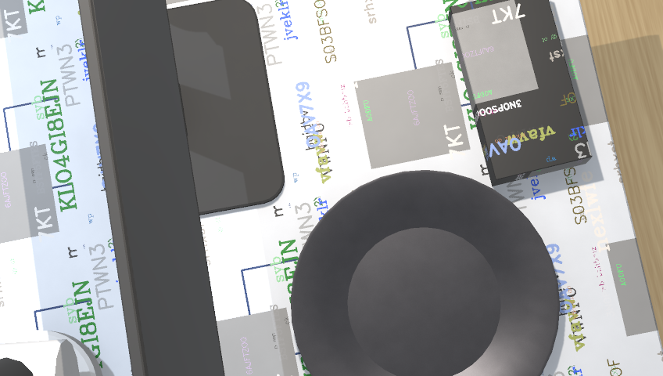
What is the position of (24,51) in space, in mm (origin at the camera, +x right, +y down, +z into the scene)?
(-323, -144, 1241)

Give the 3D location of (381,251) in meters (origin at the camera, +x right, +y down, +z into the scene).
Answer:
(0.050, 0.063, 1.187)

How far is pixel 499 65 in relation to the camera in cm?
117.3

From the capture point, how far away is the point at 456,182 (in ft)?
3.868

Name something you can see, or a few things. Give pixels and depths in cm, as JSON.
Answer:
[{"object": "plate", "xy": [424, 283], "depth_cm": 118.0}, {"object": "box", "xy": [518, 88], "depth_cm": 116.8}]

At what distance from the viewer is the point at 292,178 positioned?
120.7 cm

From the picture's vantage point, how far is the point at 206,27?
4.020 feet

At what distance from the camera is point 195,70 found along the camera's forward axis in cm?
121.9

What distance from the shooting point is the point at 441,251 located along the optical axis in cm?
118.4

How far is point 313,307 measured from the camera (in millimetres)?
1171

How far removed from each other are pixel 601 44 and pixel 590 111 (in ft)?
2.615

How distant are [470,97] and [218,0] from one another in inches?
11.06

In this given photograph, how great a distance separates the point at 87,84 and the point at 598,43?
102.0 cm

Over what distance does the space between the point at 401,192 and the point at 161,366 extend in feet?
1.478

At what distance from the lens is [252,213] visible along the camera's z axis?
1203 mm
